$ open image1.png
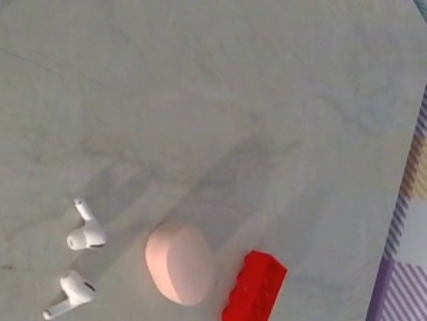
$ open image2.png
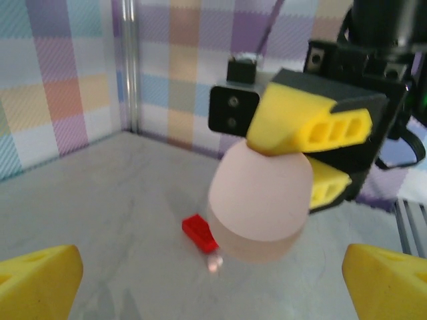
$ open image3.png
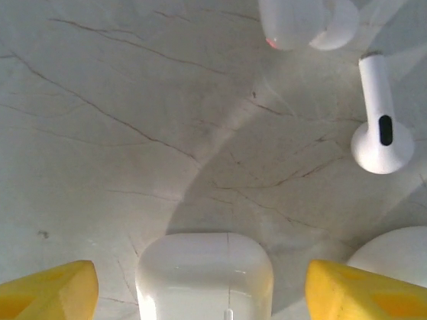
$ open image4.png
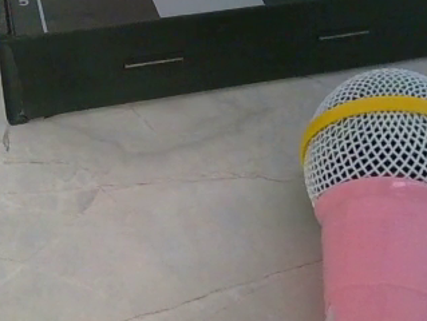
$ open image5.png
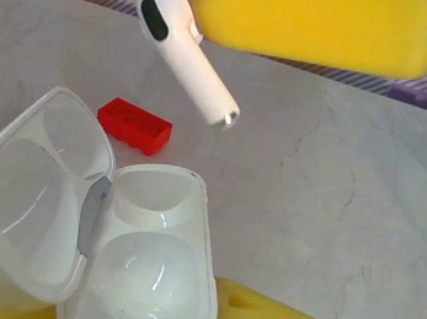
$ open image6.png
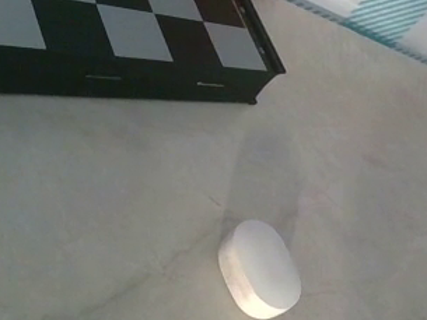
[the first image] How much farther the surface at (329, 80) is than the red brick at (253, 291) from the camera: ten centimetres.
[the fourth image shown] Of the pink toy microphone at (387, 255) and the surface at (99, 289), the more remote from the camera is the surface at (99, 289).
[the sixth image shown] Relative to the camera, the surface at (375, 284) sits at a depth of forty centimetres.
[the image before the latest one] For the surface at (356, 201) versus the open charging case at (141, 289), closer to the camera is the open charging case at (141, 289).
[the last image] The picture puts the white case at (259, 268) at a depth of thirty-two centimetres.
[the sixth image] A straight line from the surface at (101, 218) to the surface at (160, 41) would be twelve centimetres long.
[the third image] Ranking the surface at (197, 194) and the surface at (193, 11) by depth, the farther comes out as the surface at (197, 194).
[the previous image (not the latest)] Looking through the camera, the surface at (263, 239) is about thirty-nine centimetres away.
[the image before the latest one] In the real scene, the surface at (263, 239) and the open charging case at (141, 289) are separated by thirty-three centimetres, point to point.
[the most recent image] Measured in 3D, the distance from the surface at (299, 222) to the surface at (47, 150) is eighteen centimetres.
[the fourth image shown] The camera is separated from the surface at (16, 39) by seventeen centimetres.
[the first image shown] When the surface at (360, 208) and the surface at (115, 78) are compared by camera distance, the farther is the surface at (360, 208).
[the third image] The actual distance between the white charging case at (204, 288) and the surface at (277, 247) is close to three centimetres.
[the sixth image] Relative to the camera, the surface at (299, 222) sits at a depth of thirty-nine centimetres.
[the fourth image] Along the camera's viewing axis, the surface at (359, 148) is fifteen centimetres out.
